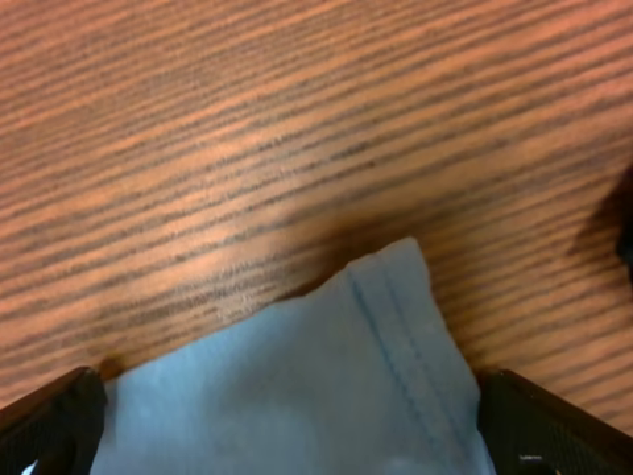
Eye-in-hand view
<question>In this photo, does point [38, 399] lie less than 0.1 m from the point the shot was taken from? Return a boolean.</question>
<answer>true</answer>
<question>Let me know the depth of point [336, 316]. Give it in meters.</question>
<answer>Along the camera's viewing axis, point [336, 316] is 0.098 m out.</answer>
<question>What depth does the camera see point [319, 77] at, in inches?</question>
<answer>The camera is separated from point [319, 77] by 4.0 in.</answer>
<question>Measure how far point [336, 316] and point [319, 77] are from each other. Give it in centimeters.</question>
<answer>The real-world distance between point [336, 316] and point [319, 77] is approximately 5.7 cm.</answer>
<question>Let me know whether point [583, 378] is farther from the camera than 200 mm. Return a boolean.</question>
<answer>false</answer>
